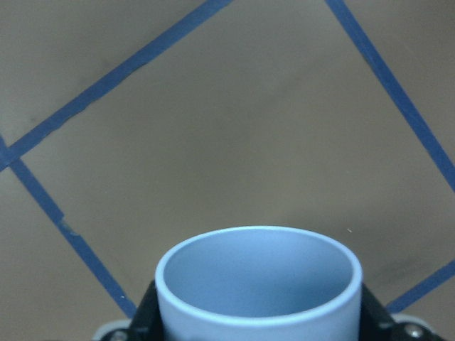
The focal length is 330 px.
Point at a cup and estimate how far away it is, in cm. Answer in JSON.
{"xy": [249, 283], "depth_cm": 16.2}
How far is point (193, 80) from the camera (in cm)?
22.0
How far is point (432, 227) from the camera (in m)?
0.228
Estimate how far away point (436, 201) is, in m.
0.227
